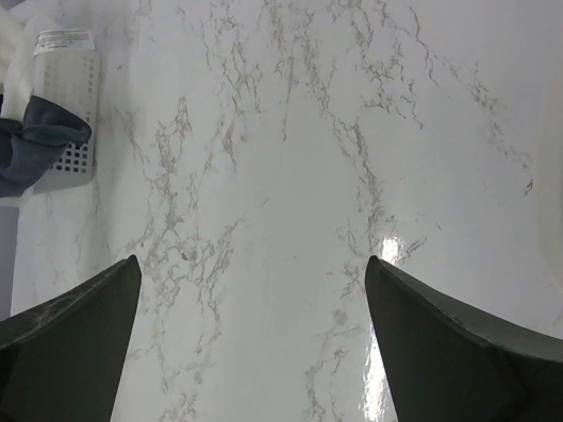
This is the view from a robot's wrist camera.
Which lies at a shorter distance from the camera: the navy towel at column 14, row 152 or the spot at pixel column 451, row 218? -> the spot at pixel column 451, row 218
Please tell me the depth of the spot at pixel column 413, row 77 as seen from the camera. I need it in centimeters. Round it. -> roughly 33cm
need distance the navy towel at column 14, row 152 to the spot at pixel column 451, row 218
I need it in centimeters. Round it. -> roughly 47cm
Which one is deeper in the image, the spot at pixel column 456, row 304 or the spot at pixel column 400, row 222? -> the spot at pixel column 400, row 222
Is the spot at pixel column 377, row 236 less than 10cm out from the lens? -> no
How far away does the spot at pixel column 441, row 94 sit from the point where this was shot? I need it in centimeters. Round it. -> roughly 32cm
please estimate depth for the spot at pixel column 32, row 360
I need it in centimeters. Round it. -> roughly 8cm
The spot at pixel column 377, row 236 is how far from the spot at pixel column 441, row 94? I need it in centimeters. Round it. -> roughly 12cm
